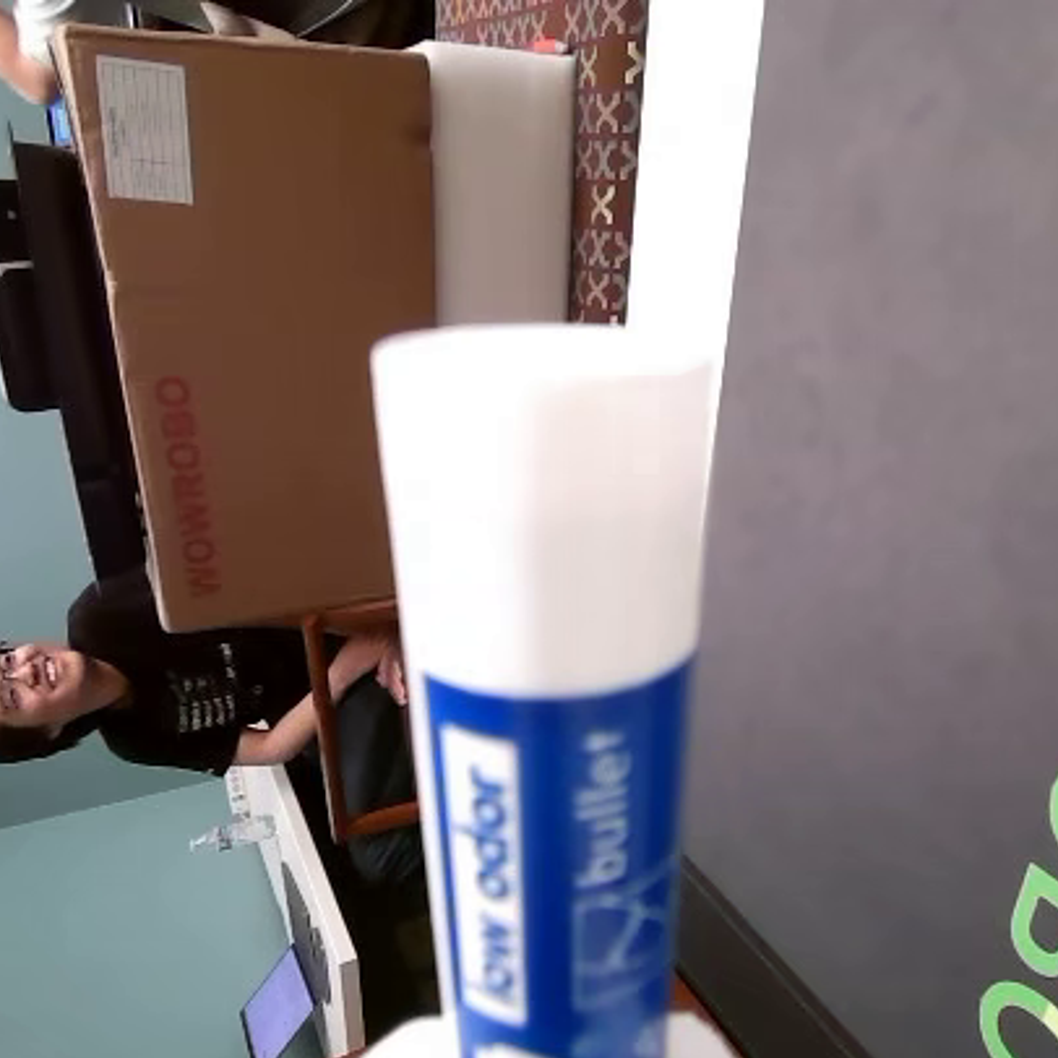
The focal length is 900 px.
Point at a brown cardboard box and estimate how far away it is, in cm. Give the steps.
Pixel: (259, 170)
Endpoints: (116, 330), (432, 294)
Size in the image = sqrt((432 - 116)**2 + (330 - 294)**2) = 318 px
True size ~ 21.3 cm
Distance = focal length * true size / size in the image = 900 * 21.3 / 318 = 60.3 cm
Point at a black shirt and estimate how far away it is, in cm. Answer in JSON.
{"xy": [207, 684], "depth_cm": 168.5}
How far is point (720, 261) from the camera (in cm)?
34.2
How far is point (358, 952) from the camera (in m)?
2.207
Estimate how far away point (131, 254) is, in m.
0.580
